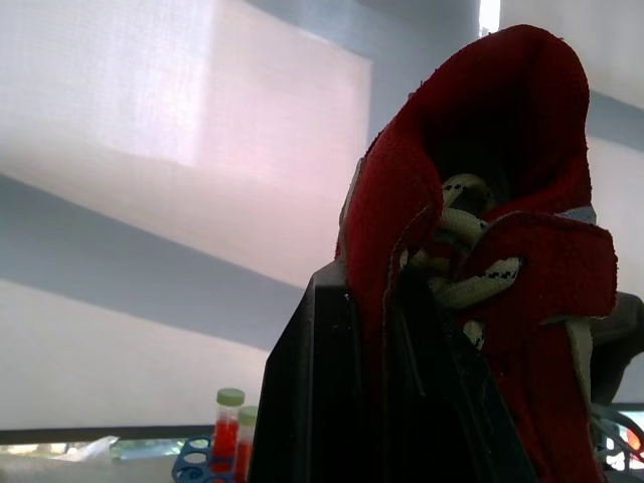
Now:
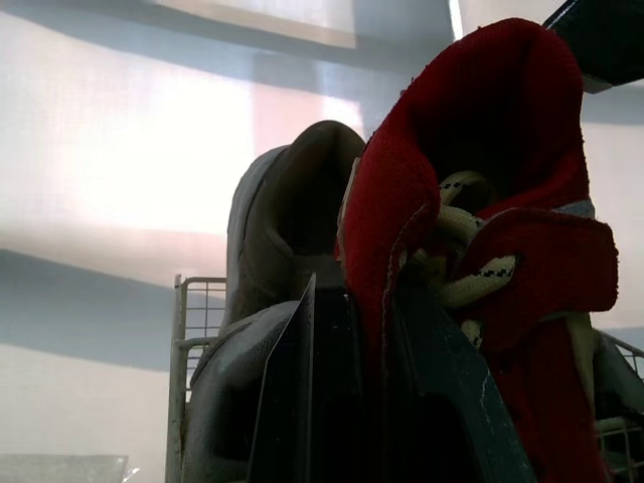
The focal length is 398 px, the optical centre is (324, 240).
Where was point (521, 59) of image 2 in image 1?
on the gripper
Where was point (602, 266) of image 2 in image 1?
on the gripper
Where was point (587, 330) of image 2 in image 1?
on the gripper
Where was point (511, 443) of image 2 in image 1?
on the gripper
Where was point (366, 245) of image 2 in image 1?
on the gripper
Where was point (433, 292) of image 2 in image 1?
on the gripper
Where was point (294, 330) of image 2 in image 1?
on the gripper
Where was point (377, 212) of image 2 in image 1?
on the gripper
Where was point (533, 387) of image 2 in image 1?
on the gripper
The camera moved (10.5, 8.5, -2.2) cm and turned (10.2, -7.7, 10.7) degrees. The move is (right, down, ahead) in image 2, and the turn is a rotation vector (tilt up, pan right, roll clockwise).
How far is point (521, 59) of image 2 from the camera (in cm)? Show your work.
Same point in image 1: it moves with the camera, so can't triangulate
Depth by eye ≈ 8.5 cm
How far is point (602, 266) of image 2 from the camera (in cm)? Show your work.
Same point in image 1: it moves with the camera, so can't triangulate
Depth by eye ≈ 8.9 cm
